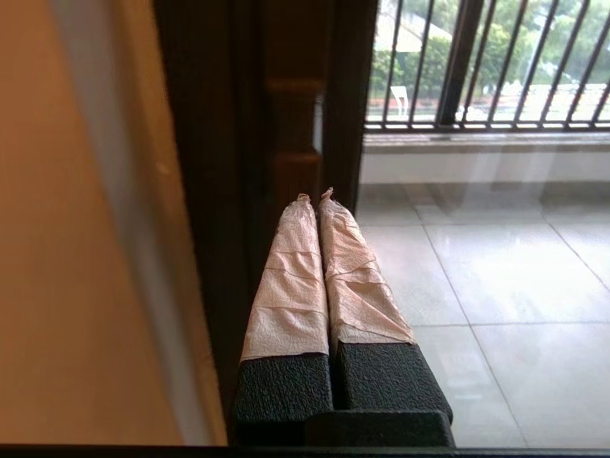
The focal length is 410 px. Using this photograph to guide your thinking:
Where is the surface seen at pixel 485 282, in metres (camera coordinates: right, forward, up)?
(0.713, 1.675, -0.212)

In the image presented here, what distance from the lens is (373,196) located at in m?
2.055

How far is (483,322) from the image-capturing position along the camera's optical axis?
151.9 cm

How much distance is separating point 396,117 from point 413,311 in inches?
37.70

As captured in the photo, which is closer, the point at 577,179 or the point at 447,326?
the point at 447,326

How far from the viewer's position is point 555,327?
59.75 inches

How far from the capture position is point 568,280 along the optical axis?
5.555 ft

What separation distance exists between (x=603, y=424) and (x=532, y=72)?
1.445 m

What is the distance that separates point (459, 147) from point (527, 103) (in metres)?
0.399

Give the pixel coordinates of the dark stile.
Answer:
[227,159]

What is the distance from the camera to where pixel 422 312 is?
1.552m

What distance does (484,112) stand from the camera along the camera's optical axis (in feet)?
6.672

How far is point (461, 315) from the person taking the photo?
1541 millimetres

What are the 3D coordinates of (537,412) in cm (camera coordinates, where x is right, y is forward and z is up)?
(69.7, 126.6, -55.2)

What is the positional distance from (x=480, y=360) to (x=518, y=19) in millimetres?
1370

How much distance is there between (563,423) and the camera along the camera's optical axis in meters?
1.245

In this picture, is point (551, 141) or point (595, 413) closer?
point (595, 413)
